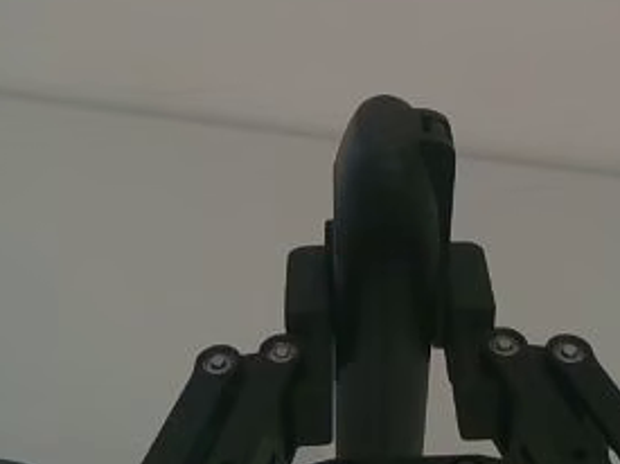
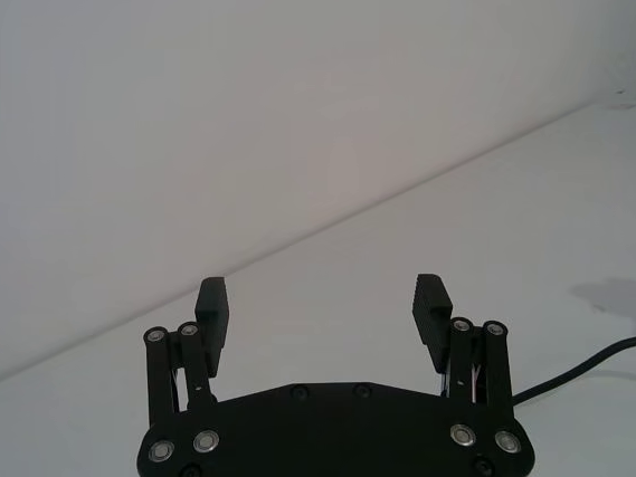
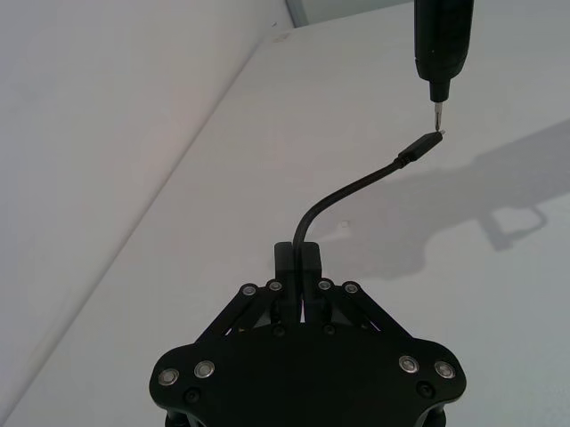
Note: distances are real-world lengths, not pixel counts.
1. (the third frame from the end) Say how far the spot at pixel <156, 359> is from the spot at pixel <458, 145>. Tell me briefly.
Roughly 10.0 inches in a straight line.
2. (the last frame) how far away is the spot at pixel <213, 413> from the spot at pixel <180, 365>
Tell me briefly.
Best guess: 0.7 inches.
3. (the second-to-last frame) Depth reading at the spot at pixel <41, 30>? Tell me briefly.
Maybe 12.8 inches.
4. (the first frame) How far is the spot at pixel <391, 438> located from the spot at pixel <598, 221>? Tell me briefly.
About 13.5 inches apart.
